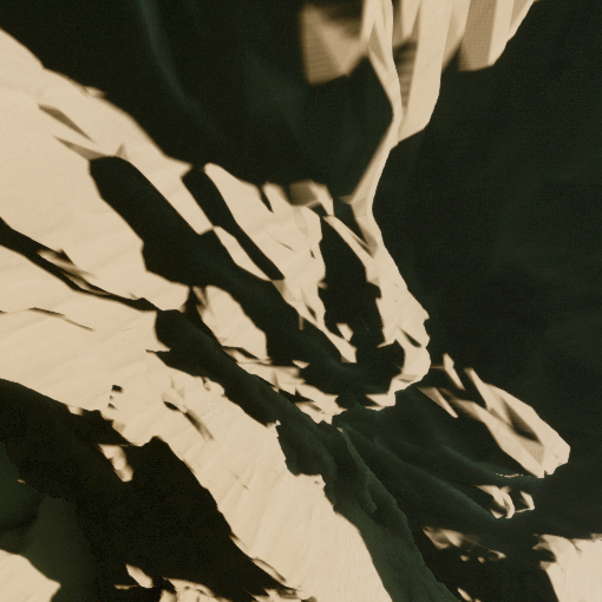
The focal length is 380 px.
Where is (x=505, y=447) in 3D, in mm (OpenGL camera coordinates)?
(8320, -6043, -15259)

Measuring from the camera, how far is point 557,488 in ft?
64.3

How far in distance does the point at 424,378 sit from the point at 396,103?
471 inches

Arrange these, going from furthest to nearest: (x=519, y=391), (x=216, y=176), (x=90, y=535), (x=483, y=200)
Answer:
(x=519, y=391), (x=483, y=200), (x=90, y=535), (x=216, y=176)

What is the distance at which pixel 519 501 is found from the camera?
18763 millimetres

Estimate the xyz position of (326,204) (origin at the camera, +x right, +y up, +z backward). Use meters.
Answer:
(0.76, 2.94, -12.01)

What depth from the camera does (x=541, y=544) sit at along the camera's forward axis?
764 inches

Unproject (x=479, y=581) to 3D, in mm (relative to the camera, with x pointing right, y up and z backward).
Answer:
(8968, -14147, -18303)

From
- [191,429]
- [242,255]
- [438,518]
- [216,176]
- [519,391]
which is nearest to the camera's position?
[216,176]

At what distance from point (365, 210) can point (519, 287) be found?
32.6 ft

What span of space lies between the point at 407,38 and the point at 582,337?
50.6 ft

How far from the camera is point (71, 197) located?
8.79m

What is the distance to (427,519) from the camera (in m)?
21.3

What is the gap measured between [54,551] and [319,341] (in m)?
14.5

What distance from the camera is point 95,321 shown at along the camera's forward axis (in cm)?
988

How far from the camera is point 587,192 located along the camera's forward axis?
15653 mm

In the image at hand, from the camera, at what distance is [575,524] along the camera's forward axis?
1996cm

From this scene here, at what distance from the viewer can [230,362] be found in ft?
50.7

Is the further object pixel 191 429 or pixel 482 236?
pixel 482 236

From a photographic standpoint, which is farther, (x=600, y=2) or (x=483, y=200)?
(x=483, y=200)

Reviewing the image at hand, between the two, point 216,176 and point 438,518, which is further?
point 438,518

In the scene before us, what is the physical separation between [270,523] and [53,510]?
36.3 ft

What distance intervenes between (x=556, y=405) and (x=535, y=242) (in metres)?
7.89
